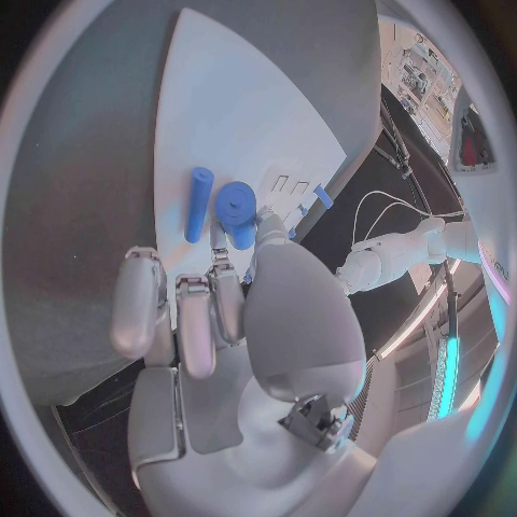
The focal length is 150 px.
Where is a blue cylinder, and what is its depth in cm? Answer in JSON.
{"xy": [197, 201], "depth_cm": 8.9}
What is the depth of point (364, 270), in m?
0.30
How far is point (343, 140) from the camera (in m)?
0.20
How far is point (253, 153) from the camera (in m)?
0.11
